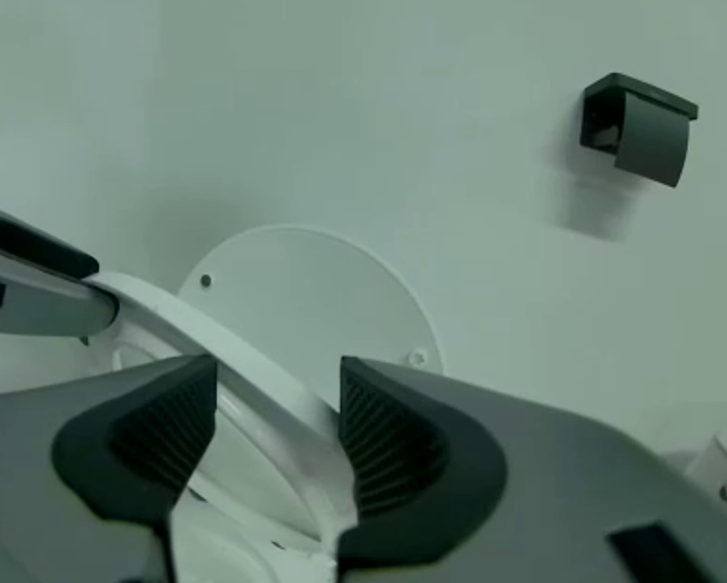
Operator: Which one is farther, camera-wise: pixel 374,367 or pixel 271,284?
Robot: Pixel 271,284 sits farther back.
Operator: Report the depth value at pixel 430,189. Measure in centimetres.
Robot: Around 48.5 cm.
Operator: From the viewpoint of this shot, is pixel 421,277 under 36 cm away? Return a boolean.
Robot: false
